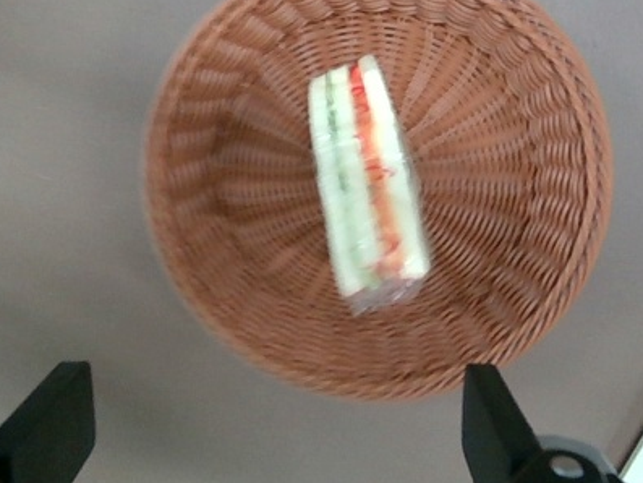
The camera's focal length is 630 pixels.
Which would need a bigger patch of clear table to be put down, the basket located at (540, 114) or the sandwich?
The basket.
After a horizontal flip of this frame, like a selfie preview, where would the basket located at (540, 114) appear: right or left?
Left.
Between saying the basket located at (540, 114) is on the photo's right and saying it is on the photo's left, which is the mistake, the first or the second?
The second.
